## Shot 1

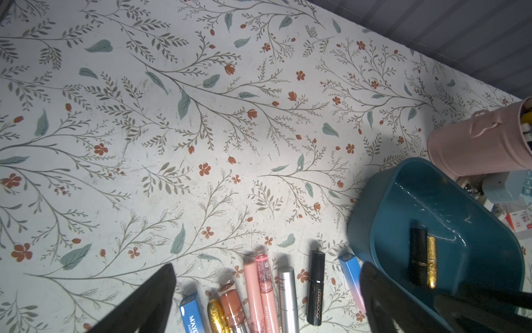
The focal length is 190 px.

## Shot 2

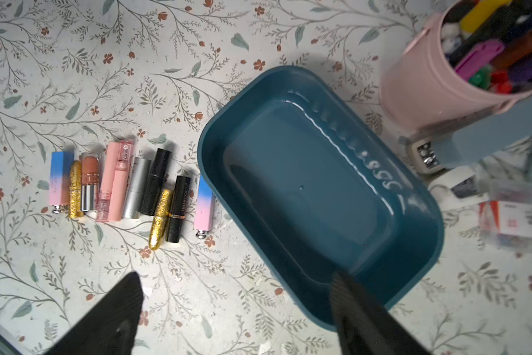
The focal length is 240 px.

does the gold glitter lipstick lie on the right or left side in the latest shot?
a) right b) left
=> b
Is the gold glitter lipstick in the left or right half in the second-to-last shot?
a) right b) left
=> a
